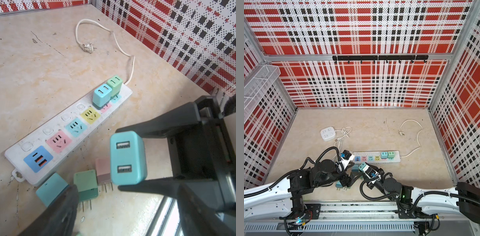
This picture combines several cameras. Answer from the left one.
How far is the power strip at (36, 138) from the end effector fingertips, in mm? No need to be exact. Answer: 231
